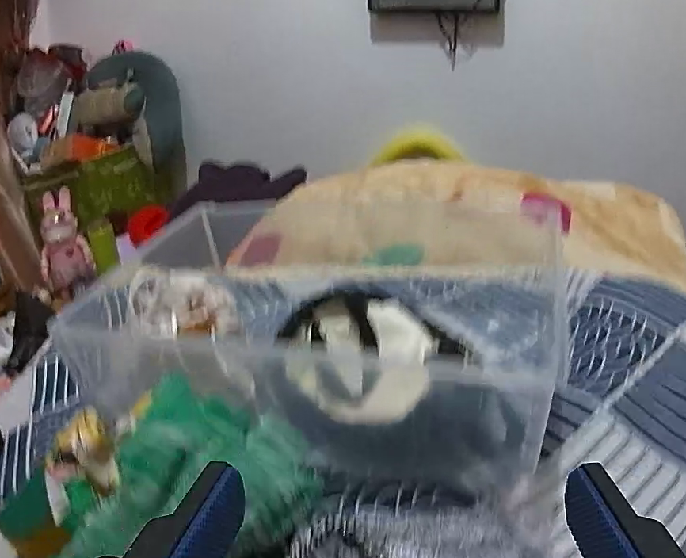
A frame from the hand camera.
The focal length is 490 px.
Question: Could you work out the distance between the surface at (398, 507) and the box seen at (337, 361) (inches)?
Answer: 2.8 inches

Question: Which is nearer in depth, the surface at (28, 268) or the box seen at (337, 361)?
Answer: The box seen at (337, 361)

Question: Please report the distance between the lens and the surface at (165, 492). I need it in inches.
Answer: 6.0 inches

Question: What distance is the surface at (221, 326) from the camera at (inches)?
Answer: 9.7 inches

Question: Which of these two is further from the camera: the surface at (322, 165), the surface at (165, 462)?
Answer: The surface at (322, 165)

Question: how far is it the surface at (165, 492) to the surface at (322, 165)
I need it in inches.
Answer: 64.0 inches

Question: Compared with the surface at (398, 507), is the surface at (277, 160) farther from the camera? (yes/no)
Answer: Yes

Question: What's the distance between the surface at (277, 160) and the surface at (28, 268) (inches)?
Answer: 40.8 inches

